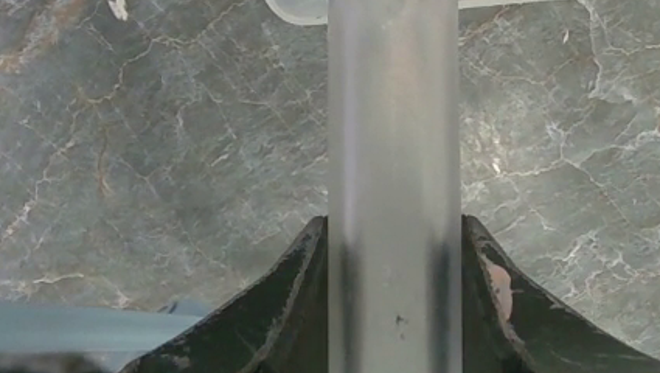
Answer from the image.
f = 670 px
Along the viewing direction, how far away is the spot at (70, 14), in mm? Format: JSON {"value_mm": 235}
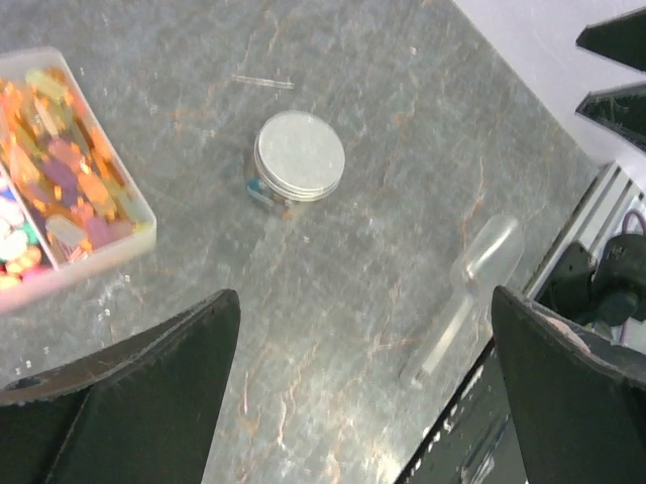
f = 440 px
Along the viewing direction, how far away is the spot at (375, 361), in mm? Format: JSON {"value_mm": 431}
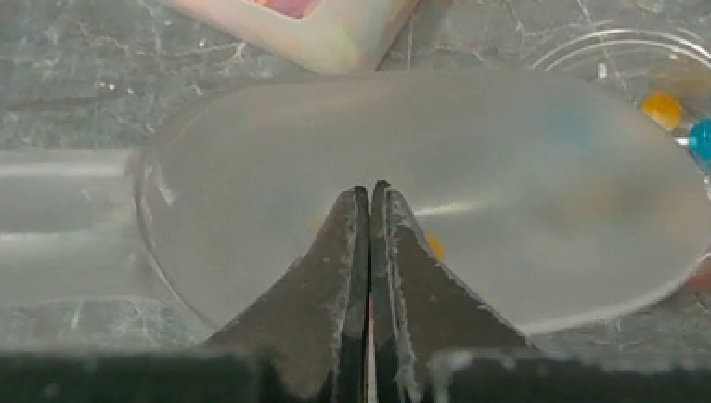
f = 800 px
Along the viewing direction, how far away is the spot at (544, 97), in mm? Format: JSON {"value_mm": 173}
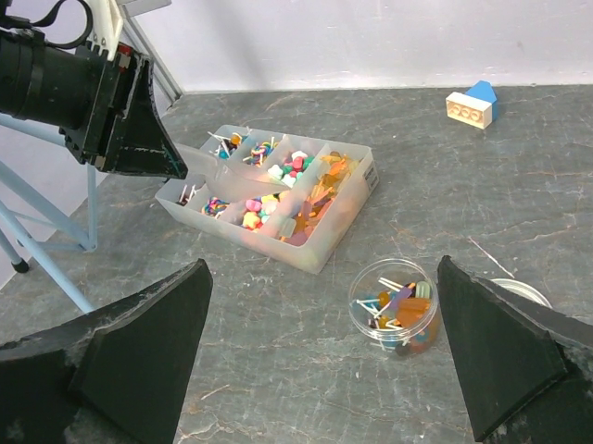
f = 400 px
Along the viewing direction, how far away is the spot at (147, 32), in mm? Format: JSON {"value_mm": 900}
